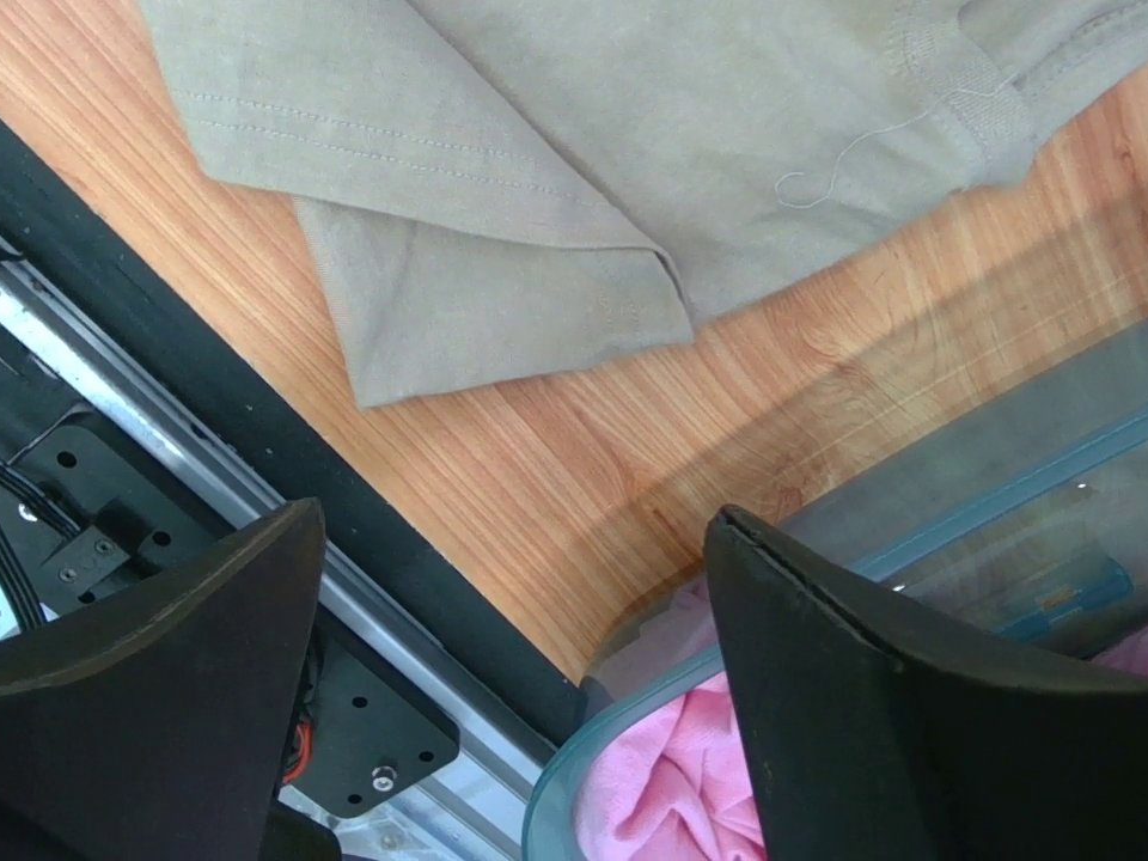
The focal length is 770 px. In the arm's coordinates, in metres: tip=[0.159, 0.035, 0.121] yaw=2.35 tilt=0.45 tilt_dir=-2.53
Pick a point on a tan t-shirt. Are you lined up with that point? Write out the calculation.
Tan t-shirt: at (513, 108)
Going straight down, the gripper lands at: (488, 334)
Gap right in the image ~ 0.009 m
Gap up in the image ~ 0.068 m
Image right, in the arm's axes = (cos(yaw), sin(yaw)) = (cos(2.35), sin(2.35)) = (-0.703, 0.711)
Image up, in the arm's axes = (-sin(yaw), cos(yaw)) = (-0.711, -0.703)
Move = gap right * image right + gap up * image up = 0.009 * (-0.703, 0.711) + 0.068 * (-0.711, -0.703) = (-0.055, -0.041) m
Target = tip + move = (0.159, 0.035) + (-0.055, -0.041) = (0.104, -0.006) m
Distance to move = sqrt((-0.055)**2 + (-0.041)**2) = 0.069 m
Lined up (within 0.02 m)? 0.069 >= 0.02, so no
